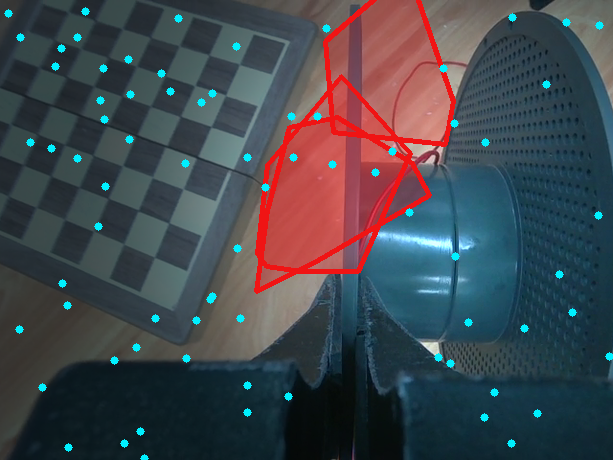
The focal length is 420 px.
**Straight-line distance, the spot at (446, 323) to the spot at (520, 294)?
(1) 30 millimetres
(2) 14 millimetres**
1

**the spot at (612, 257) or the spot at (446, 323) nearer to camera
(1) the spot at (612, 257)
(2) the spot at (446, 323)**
1

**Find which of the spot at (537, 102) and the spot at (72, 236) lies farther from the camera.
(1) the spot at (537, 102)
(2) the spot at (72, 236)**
2

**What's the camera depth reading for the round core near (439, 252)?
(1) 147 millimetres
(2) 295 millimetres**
1

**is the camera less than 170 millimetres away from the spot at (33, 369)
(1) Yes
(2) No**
2

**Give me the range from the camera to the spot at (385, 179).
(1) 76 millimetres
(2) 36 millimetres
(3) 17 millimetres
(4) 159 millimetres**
4

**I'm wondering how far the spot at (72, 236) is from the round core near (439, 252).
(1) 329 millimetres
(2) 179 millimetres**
1

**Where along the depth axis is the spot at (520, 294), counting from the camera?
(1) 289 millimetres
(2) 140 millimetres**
2

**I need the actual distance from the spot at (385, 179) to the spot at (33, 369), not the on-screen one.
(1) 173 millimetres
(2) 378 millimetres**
2

